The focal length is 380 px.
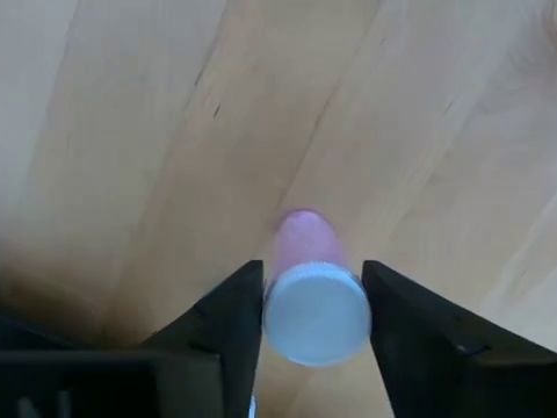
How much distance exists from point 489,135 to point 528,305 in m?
0.079

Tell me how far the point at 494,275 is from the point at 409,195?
5.3 cm

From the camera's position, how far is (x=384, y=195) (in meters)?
0.147

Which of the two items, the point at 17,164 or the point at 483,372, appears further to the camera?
the point at 17,164

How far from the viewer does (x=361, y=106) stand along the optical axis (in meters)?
0.137

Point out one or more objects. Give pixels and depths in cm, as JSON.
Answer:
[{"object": "pale cap", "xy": [315, 304], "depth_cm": 9.0}]

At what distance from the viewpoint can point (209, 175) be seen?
5.65 inches

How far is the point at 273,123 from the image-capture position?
138 mm

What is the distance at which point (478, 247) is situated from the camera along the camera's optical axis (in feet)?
0.505

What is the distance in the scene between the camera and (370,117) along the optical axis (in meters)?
0.138

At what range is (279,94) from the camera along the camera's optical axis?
0.444 feet

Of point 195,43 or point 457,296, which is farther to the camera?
point 457,296

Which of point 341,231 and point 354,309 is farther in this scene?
point 341,231

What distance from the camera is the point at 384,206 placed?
0.486 ft

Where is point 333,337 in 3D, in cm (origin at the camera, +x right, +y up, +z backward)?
(1.3, -3.1, -9.2)

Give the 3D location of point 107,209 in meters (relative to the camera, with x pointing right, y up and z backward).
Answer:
(-0.068, 0.000, -0.147)

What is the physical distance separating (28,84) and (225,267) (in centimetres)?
10.0

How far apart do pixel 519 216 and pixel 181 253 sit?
0.137 metres
